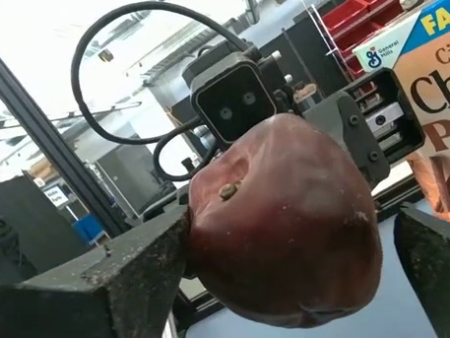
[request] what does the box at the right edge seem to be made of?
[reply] printed cardboard
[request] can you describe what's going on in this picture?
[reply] a dark red, fruit-like object is held up close to the camera, with black gripper fingers at the edges of the view. behind it there's a robot arm or gripper with a looping black cable, plus part of a general mills box on the right. the background looks like a bright indoor workspace, seen at a tilt.
[request] Calculate the gripper-frame translation, excluding approach, that aligns the gripper with the fruit at (283, 215). Give it in millimeters. Answer in a sentence.
[reply] The move is 4 mm to the left and 13 mm up.
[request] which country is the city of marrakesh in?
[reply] marrakesh is in morocco.
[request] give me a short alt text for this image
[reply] dark red fruit in front of robotic equipment
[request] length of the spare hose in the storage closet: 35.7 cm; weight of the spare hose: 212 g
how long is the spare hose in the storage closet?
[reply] the spare hose is 35.7 cm long.
